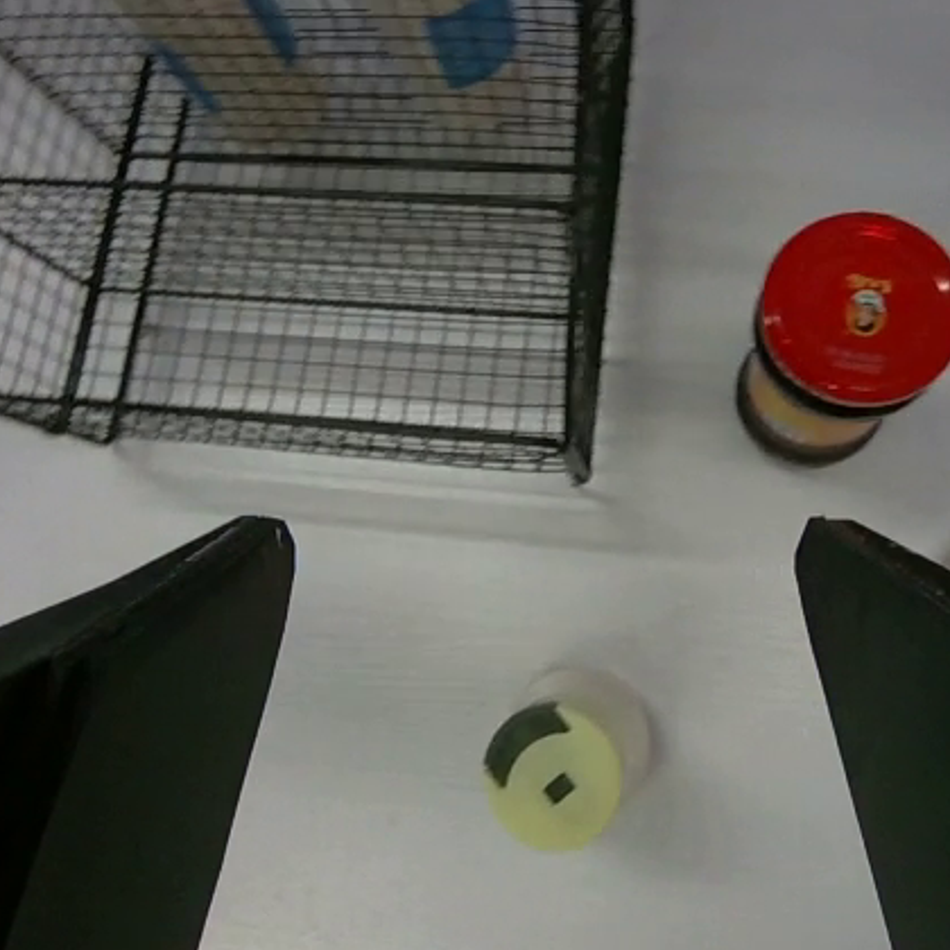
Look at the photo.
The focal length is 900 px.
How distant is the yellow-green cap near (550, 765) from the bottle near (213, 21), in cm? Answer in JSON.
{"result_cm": 30.9}
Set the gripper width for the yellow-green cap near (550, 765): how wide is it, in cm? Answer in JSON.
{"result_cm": 4.5}
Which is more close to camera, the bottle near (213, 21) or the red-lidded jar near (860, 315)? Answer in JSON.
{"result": "red-lidded jar"}
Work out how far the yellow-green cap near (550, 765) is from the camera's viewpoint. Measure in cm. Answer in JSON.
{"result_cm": 29.5}
